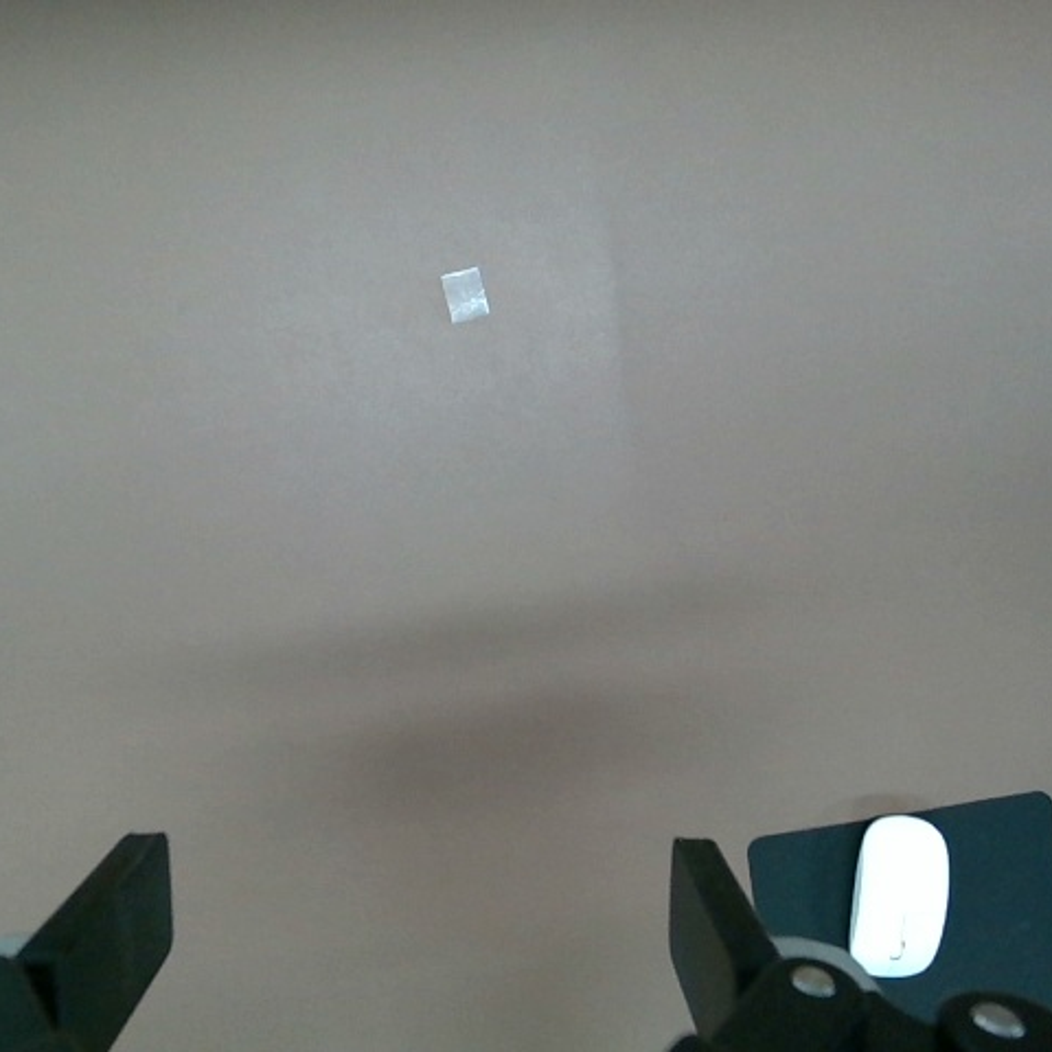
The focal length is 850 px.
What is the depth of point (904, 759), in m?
0.559
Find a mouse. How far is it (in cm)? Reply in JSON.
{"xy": [904, 895], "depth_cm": 55.1}
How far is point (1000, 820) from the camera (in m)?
0.563
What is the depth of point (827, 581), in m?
0.546
